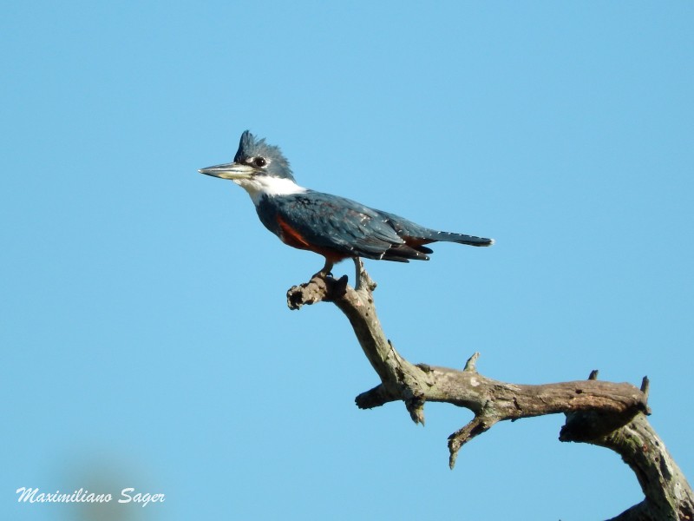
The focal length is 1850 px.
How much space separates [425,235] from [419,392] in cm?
299

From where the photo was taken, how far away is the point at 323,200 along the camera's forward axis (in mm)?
17500

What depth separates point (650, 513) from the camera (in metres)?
16.5

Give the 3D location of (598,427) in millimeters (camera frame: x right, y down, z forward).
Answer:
(2225, 1479, 16406)

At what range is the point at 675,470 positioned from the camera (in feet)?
53.4

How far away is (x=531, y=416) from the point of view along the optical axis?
52.4ft

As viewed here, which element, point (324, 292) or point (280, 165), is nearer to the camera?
point (324, 292)

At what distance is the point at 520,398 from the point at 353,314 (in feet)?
5.63

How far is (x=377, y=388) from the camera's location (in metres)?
16.0

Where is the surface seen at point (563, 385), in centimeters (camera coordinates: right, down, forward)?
(187, 108, 1602)

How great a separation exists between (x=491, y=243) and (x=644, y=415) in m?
2.41

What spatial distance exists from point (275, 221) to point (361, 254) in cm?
134

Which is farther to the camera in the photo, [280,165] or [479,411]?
[280,165]

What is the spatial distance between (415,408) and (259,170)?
4542mm

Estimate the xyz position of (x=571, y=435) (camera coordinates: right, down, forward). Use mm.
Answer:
(2030, 1582, 16766)

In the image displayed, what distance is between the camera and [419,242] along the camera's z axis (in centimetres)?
1778

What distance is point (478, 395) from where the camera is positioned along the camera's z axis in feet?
50.6

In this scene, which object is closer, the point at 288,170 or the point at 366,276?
the point at 366,276

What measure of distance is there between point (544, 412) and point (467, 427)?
3.96ft

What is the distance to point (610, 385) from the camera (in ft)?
53.1

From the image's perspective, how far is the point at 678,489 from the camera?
52.9 ft
